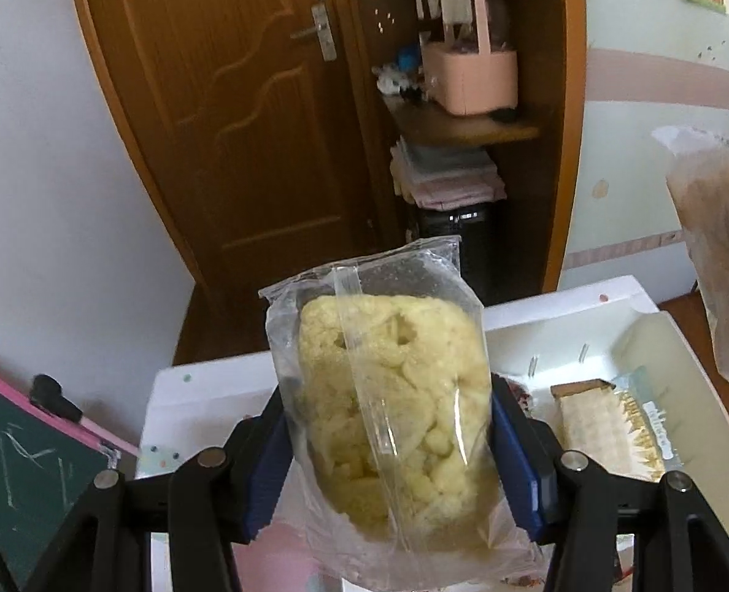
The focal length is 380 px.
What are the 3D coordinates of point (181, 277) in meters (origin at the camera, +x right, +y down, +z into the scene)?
(-0.774, -0.075, 1.460)

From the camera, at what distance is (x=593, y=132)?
2.081ft

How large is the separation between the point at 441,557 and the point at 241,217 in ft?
4.853

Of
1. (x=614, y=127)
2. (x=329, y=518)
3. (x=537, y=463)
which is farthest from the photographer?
(x=614, y=127)

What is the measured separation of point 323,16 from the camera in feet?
3.035

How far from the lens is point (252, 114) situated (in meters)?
1.139

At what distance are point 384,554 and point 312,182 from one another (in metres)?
1.371

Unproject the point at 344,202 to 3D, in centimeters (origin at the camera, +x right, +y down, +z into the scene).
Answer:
(-7.9, -36.1, 142.4)

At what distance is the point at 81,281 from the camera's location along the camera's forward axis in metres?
0.846

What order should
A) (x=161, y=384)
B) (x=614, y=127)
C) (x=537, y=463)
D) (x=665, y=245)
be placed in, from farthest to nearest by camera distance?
(x=665, y=245) > (x=614, y=127) > (x=161, y=384) > (x=537, y=463)

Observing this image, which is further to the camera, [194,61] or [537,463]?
[194,61]

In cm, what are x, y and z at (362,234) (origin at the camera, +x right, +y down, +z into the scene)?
(-0.7, -25.4, 153.9)

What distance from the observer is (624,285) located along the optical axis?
40.7 centimetres

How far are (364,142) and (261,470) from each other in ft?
4.297

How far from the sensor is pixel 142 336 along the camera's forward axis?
1.116m

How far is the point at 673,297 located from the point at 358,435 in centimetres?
154.1

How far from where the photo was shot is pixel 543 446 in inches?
3.11

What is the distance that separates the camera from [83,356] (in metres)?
0.806

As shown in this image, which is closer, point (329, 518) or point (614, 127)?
point (329, 518)

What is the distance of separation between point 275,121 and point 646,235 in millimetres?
1234

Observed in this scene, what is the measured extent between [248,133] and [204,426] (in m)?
1.090

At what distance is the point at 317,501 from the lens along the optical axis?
9.5 centimetres
